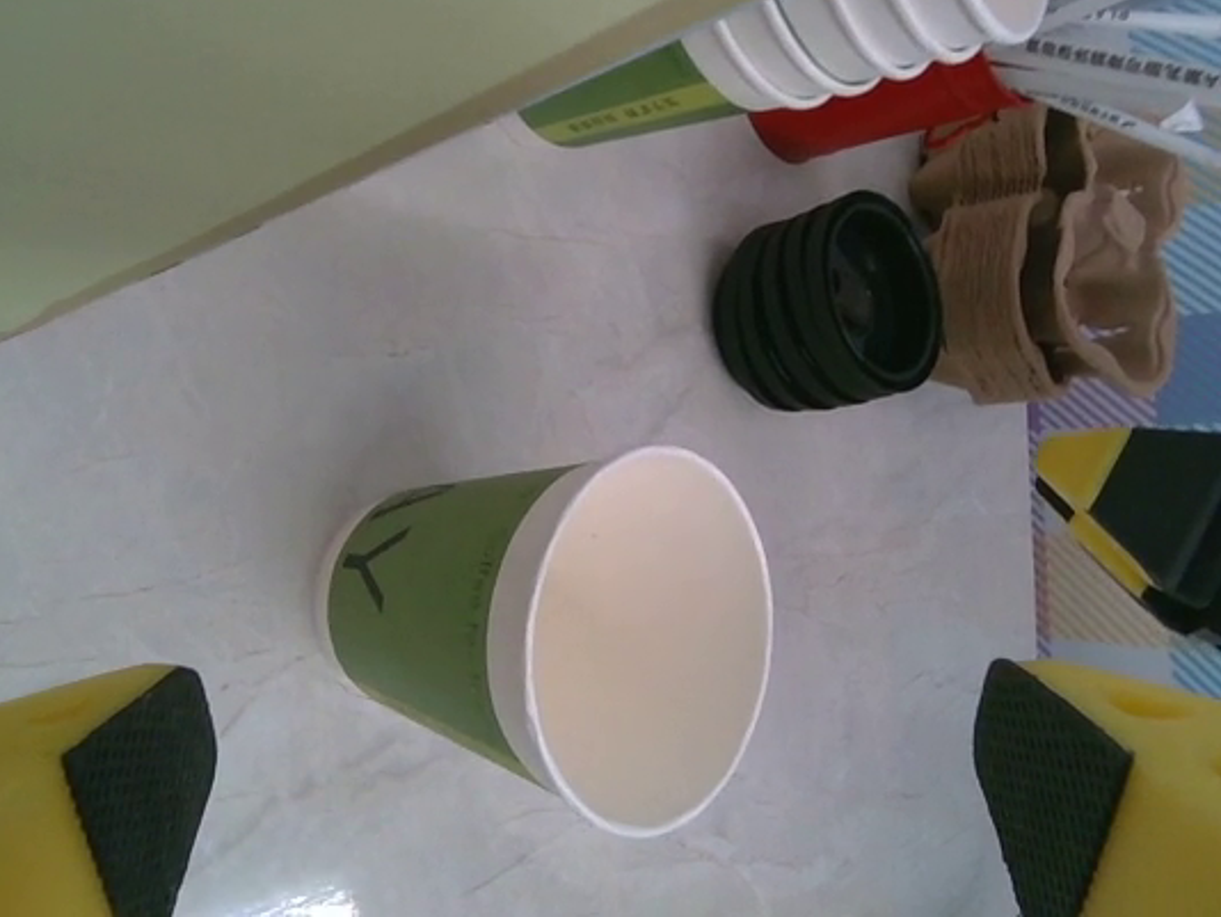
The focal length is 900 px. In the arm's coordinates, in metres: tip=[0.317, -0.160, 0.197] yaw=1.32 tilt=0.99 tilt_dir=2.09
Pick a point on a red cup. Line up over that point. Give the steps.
Red cup: pixel (961, 92)
Spot straight below the gripper: (39, 607)
Error right in the image ≈ 0.315 m
Error up in the image ≈ 0.204 m
Image right, in the arm's axes = (cos(yaw), sin(yaw)) = (cos(1.32), sin(1.32)) = (0.248, 0.969)
Image up, in the arm's axes = (-sin(yaw), cos(yaw)) = (-0.969, 0.248)
Move = error right × image right + error up × image up = 0.315 × (0.248, 0.969) + 0.204 × (-0.969, 0.248) = (-0.120, 0.356) m
Goal = tip + move = (0.317, -0.160) + (-0.120, 0.356) = (0.197, 0.196) m
Distance to move = √((-0.120)² + 0.356²) = 0.376 m
Lined up to begin with (within 0.02 m)? 0.376 ≥ 0.02, so no
